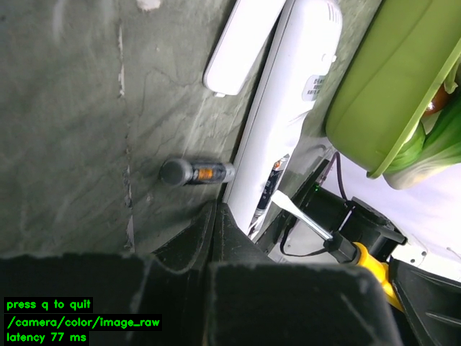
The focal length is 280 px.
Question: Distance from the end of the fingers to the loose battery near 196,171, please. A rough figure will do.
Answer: 2 inches, roughly.

